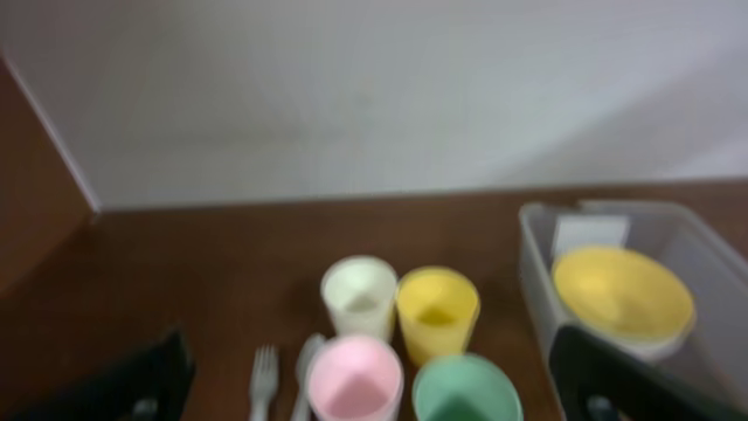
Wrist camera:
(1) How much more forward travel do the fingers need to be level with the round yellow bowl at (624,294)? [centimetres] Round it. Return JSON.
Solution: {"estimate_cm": 26}
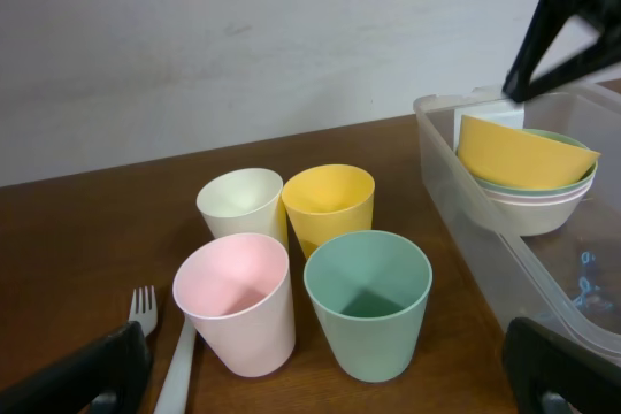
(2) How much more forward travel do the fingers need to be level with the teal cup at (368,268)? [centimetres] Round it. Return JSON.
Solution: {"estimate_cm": 15}
